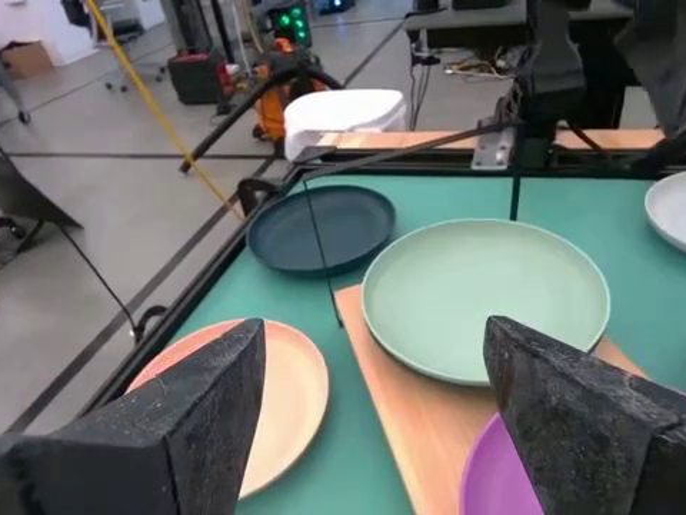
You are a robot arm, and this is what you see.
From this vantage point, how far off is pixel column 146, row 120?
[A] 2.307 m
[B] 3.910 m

[B]

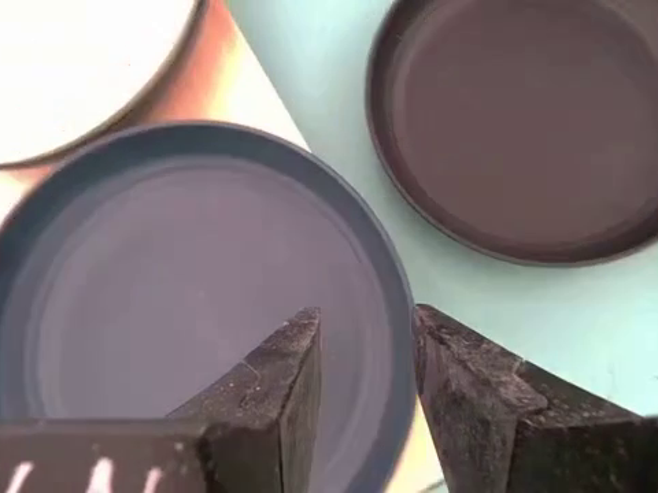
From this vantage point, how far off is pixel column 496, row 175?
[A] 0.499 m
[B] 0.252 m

[B]

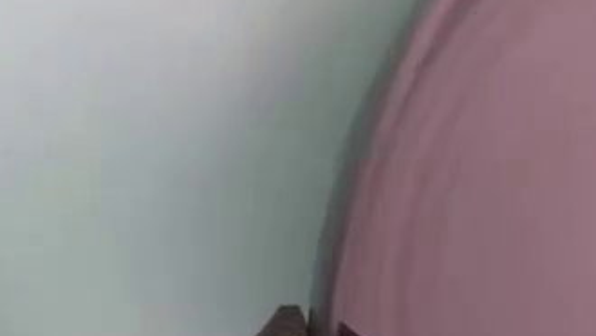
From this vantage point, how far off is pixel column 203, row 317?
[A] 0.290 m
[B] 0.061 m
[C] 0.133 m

[C]

